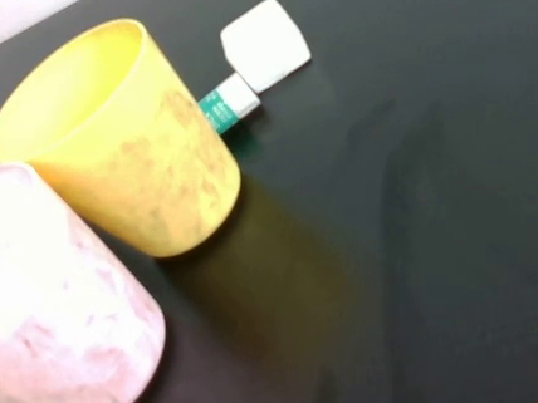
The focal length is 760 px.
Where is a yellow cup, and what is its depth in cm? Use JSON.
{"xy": [125, 142], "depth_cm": 24.3}
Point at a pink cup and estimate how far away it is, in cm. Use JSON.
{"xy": [23, 293], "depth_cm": 20.6}
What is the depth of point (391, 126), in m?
0.28
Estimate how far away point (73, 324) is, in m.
0.22
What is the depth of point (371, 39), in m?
0.32
